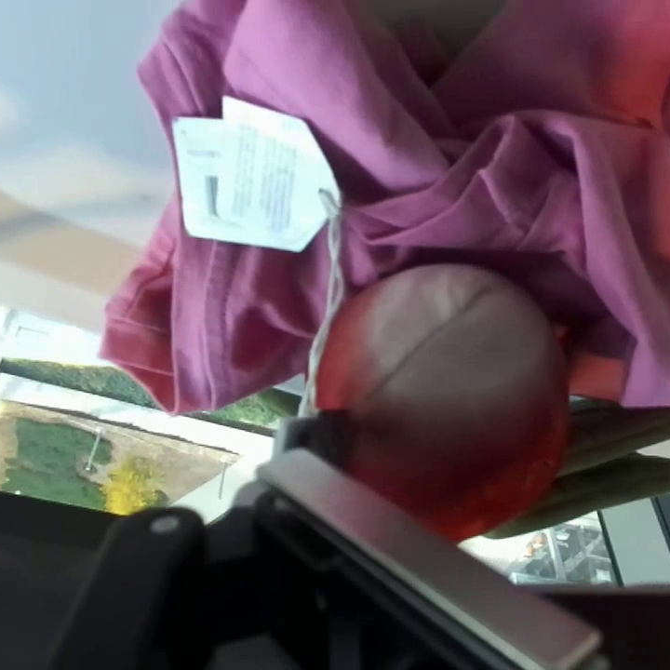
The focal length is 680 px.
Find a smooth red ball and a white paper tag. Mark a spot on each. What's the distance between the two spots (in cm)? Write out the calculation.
Smooth red ball: pixel (451, 392), depth ≈ 16.8 cm
White paper tag: pixel (255, 177), depth ≈ 17.8 cm
Difference in the image plane ≈ 7.5 cm
Depth difference = 17.8 - 16.8 = 1.0 cm
Total distance = √(difference in the image plane² + depth difference²) = √(7.5² + 1.0²) = 7.6 cm
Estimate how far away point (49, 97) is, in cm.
18.8
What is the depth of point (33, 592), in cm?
83.4
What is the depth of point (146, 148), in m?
0.20
